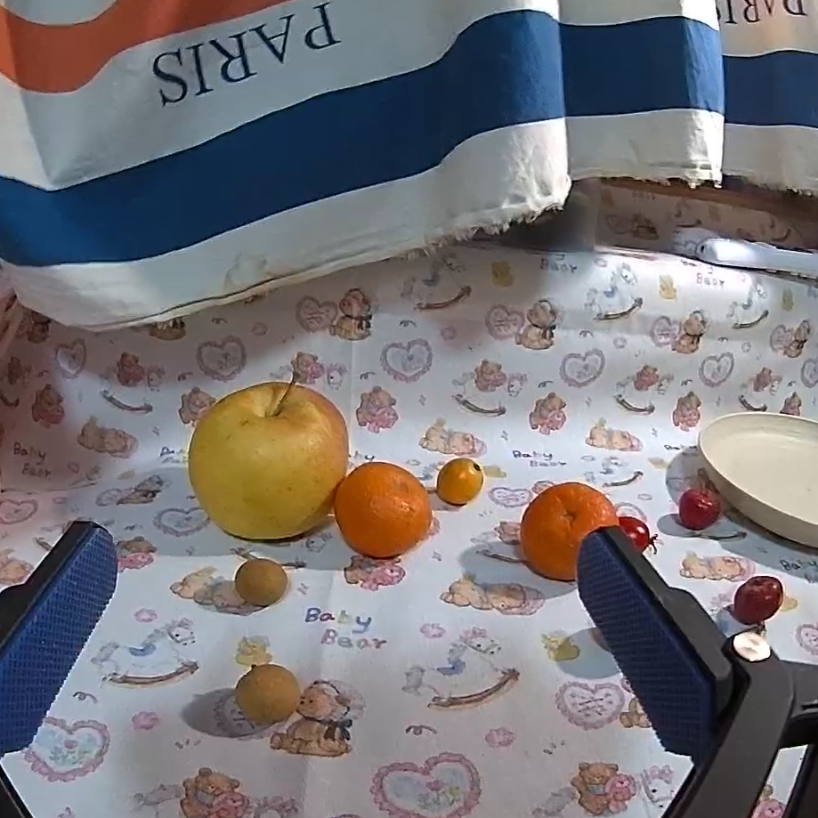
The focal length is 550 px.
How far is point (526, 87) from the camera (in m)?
0.248
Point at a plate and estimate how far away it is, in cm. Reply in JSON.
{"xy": [792, 482], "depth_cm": 29.1}
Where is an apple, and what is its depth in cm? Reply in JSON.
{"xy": [268, 455], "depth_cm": 25.9}
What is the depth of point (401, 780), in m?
0.145
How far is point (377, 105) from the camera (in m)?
0.302
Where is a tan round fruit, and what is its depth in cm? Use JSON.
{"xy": [268, 692], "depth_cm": 16.6}
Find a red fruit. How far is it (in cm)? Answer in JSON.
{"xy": [757, 599], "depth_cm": 18.2}
